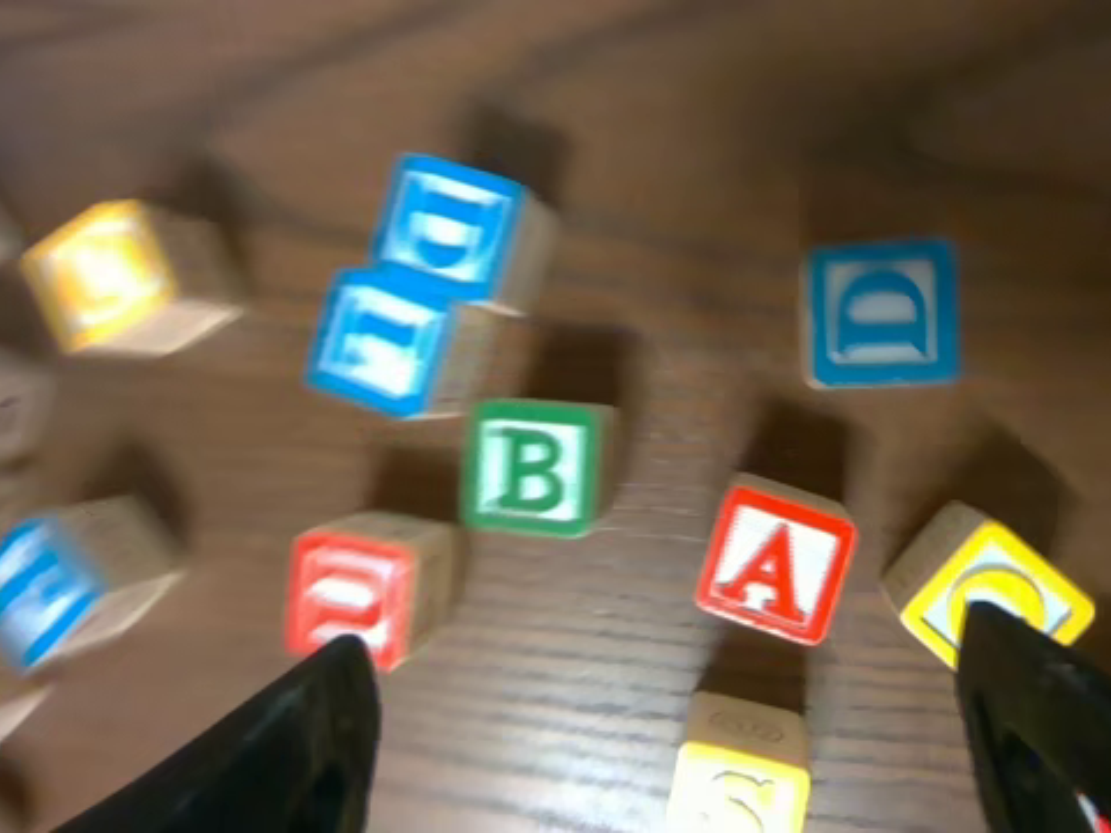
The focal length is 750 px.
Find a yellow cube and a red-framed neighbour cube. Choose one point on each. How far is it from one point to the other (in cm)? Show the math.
Yellow cube: at (128, 274), depth: about 19.1 cm
Red-framed neighbour cube: at (781, 547), depth: about 16.6 cm
Difference across the image: about 17.5 cm
Depth difference = 19.1 - 16.6 = 2.5 cm
Straight-line distance = sqrt(difference across the image^2 + depth difference^2) = sqrt(17.5^2 + 2.5^2) = 17.7 cm
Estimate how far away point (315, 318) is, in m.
0.216
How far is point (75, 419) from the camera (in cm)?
22.9
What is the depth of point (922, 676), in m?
0.192
